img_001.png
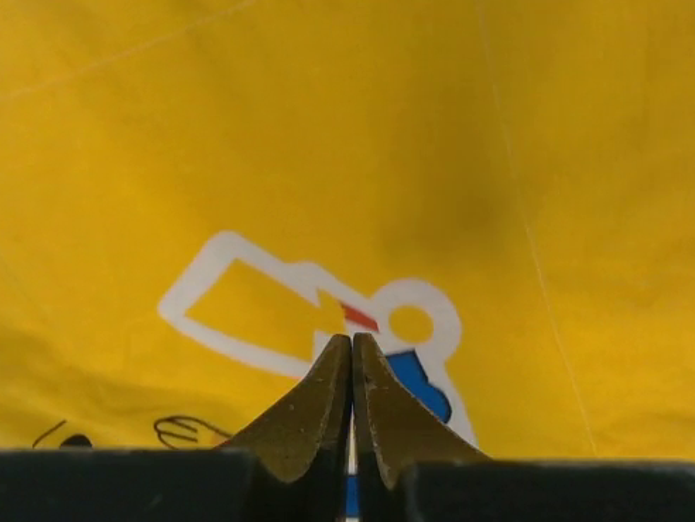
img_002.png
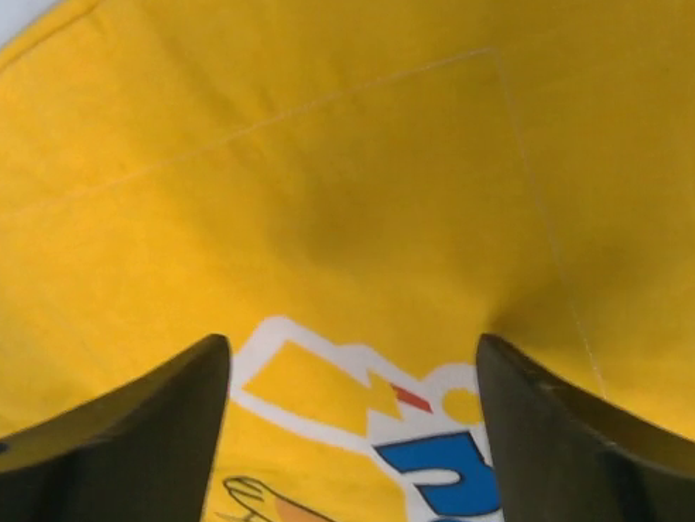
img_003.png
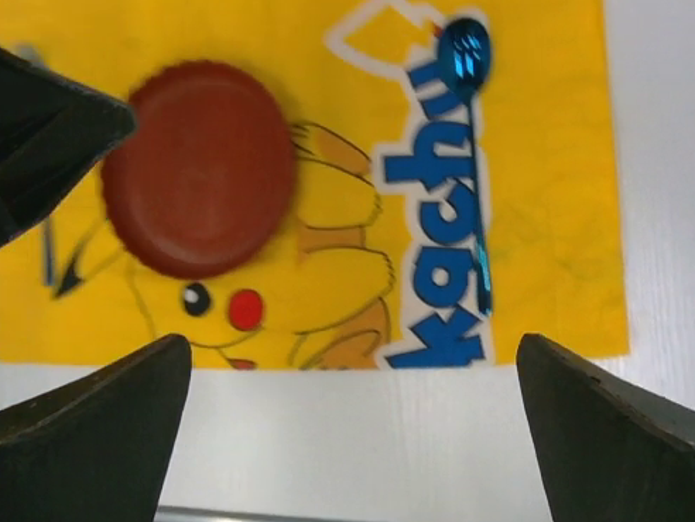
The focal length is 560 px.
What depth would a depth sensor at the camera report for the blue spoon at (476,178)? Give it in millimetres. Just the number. 395
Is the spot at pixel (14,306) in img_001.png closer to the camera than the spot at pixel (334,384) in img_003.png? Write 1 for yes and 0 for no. 1
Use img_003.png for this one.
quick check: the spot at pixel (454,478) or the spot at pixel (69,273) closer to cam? spot at pixel (454,478)
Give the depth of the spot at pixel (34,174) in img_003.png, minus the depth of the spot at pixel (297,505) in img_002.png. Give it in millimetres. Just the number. -53
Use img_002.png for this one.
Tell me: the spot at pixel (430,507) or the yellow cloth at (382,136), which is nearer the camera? yellow cloth at (382,136)
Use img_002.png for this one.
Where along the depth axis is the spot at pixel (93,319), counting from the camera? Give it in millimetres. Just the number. 240
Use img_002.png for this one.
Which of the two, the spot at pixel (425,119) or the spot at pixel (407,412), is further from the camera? spot at pixel (407,412)
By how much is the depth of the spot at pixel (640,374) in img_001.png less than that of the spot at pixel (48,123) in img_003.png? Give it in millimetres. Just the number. 53
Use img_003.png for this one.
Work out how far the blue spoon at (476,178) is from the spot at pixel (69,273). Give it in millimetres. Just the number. 363
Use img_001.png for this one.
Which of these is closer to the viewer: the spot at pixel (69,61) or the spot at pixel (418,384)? spot at pixel (69,61)
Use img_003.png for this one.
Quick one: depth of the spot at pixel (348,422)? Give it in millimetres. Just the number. 428
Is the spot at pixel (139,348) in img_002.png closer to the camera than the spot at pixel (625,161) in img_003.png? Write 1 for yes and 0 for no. 1
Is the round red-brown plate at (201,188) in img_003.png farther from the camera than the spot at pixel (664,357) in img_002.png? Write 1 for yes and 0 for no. 1
